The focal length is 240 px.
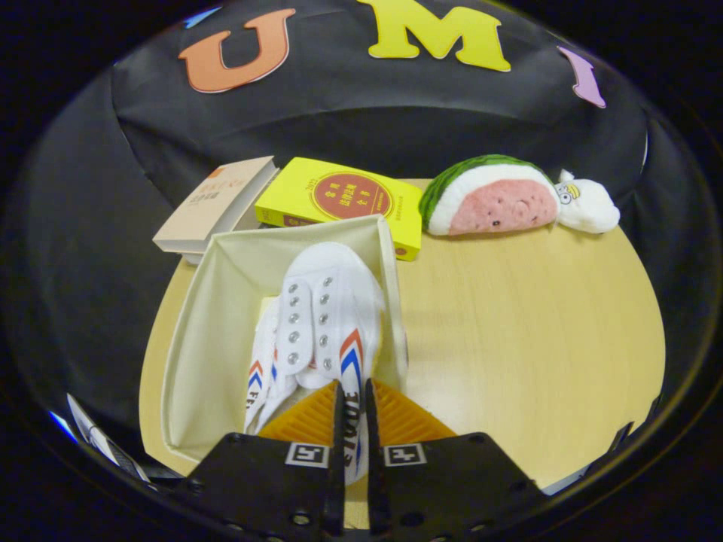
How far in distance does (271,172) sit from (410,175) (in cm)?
35.3

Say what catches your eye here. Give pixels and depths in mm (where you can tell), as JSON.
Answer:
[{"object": "white canvas sneaker", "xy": [329, 316]}, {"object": "light wood tabletop", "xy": [522, 332], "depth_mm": 272}, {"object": "open storage box", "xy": [204, 332], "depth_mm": 196}, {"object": "yellow book", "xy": [341, 199], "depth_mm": 369}, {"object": "small white plush", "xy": [589, 204]}, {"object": "beige book", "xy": [216, 204], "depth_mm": 347}]

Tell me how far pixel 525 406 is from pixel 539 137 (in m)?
0.711

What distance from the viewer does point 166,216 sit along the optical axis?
1.944ft

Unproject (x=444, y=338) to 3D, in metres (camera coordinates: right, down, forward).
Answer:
(0.108, 0.100, 0.291)

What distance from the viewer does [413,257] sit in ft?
1.225

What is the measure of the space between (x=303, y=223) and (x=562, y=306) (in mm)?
431

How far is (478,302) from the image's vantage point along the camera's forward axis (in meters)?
0.317

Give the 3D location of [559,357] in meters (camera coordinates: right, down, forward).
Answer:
(0.280, 0.138, 0.231)

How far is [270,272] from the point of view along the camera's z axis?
270 mm

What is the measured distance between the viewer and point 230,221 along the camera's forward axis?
34.5 centimetres

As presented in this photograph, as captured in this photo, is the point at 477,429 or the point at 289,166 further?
the point at 289,166

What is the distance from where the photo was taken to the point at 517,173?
0.309 meters

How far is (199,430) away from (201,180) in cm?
72.4

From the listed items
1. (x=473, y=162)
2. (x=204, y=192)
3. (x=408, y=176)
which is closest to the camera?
(x=473, y=162)

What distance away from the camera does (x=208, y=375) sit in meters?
0.187

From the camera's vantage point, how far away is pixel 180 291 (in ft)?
1.351

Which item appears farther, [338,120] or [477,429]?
[338,120]
